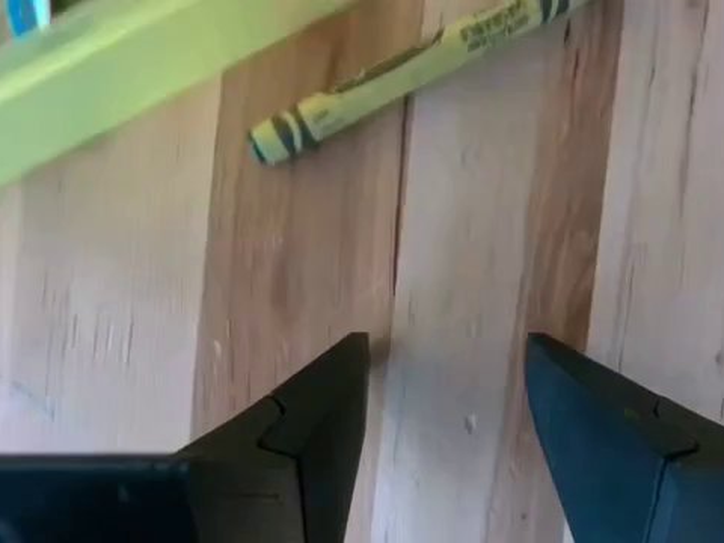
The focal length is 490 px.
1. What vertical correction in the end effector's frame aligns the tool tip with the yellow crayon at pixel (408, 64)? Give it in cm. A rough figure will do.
The gripper should go 6 cm up.
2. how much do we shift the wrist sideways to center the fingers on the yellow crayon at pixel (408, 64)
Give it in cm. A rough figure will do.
Approximately 1 cm to the left.
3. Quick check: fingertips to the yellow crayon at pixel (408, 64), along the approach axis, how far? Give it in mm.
15 mm from the fingertips.
